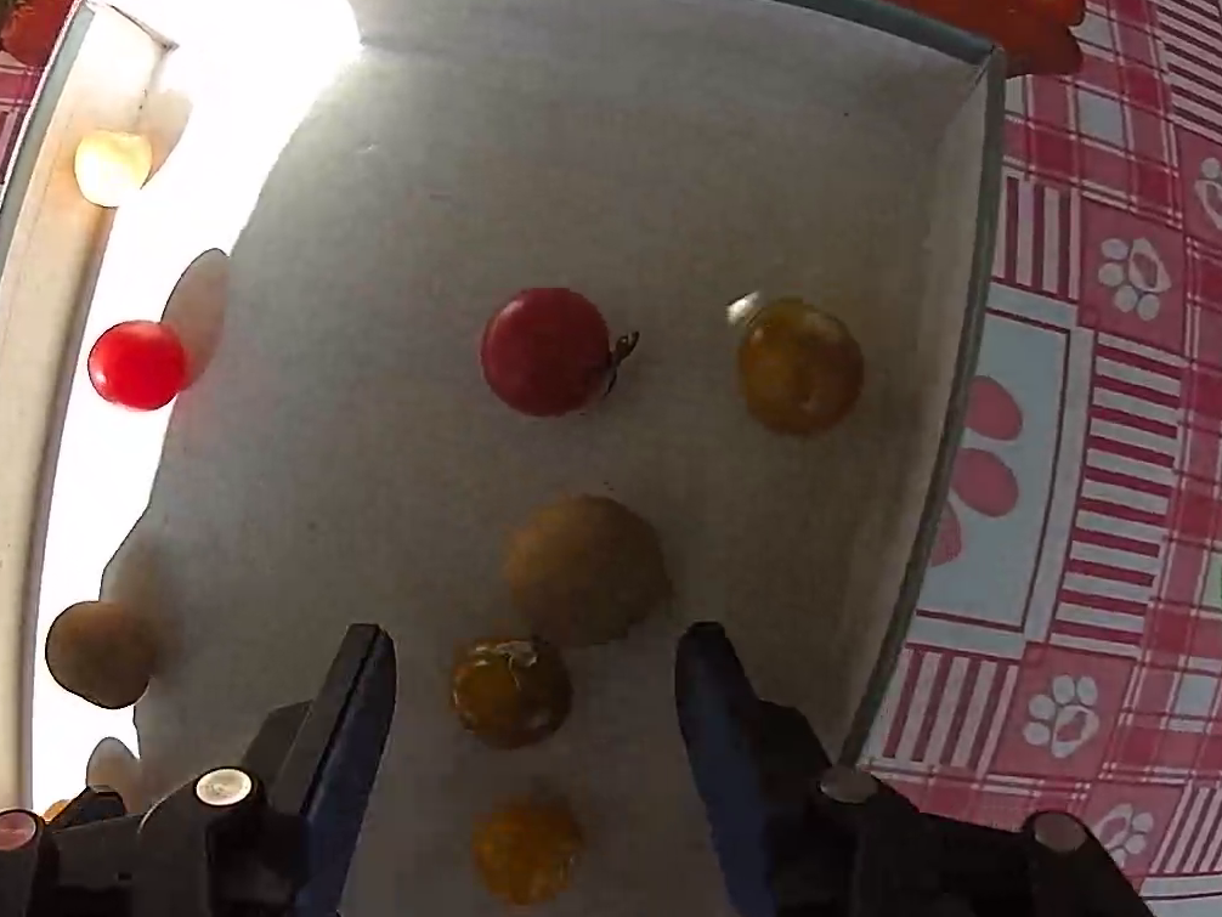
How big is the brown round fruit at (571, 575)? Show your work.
Actual span: about 2.7 cm
Edge pixels: (514, 603), (657, 536)
Span in the image = sqrt((657 - 514)^2 + (603 - 536)^2) = 158 px
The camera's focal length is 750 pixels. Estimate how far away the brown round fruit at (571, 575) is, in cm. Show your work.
Depth = focal length * actual span / span in the image = 750 * 2.7 / 158 = 12.8 cm
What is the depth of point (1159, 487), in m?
0.115
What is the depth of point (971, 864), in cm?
6.8
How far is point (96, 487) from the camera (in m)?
0.172
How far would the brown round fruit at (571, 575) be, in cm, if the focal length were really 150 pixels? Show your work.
Depth = focal length * actual span / span in the image = 150 * 2.7 / 158 = 2.6 cm
